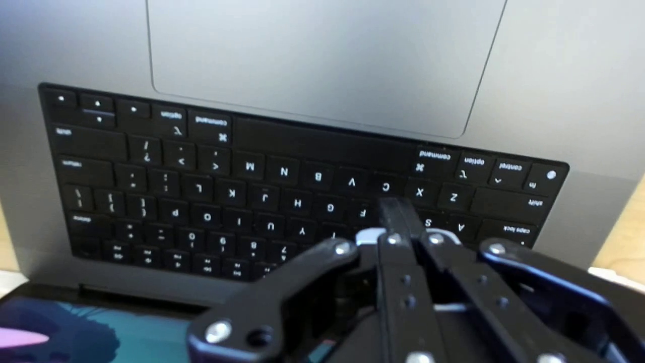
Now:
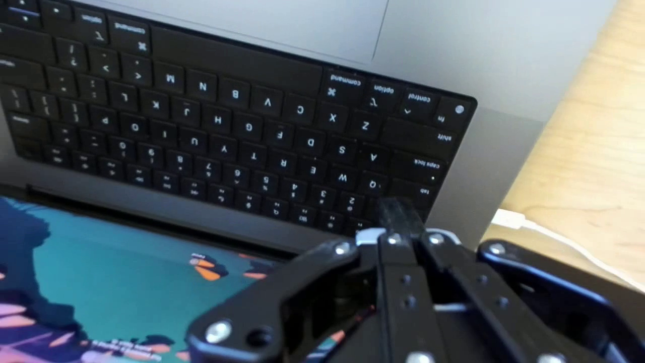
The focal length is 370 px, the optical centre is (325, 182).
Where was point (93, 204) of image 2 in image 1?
[152, 299]
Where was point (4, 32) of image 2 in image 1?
[73, 134]
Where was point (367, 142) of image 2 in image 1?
[454, 213]
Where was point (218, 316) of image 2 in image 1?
on the gripper
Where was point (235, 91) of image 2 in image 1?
[318, 173]
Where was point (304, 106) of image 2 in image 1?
[390, 183]
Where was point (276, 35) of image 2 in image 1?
[365, 118]
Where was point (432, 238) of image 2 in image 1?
on the gripper
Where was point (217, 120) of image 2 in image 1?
[297, 203]
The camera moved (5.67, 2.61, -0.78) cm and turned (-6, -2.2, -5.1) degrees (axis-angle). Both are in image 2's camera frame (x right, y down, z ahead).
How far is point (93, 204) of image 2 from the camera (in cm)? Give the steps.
Same point in image 1: (152, 299)
Lens distortion: small
Corrected for the turn = (152, 299) rotated by (6, 2.2, 5.1) degrees = (165, 242)
Disparity in x = 165 − 93 = 72 px
Pixels from centre = 165 − 325 = -160 px
Depth = (focal length × move right − pixels from centre × move ahead) ÷ disparity = (370 × 5.67 − (-160) × (-0.78)) ÷ 72 = (2097.9 − 124.8) ÷ 72 = 1973.1 ÷ 72 = 27.4 cm
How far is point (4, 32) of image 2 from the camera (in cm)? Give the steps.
Same point in image 1: (73, 134)
Lens distortion: small
Corrected for the turn = (73, 134) rotated by (6, 2.2, 5.1) degrees = (95, 74)
Disparity in x = 95 − 4 = 91 px
Pixels from centre = 95 − 325 = -230 px
Depth = (focal length × move right − pixels from centre × move ahead) ÷ disparity = (370 × 5.67 − (-230) × (-0.78)) ÷ 91 = (2097.9 − 179.4) ÷ 91 = 1918.5 ÷ 91 = 21.1 cm
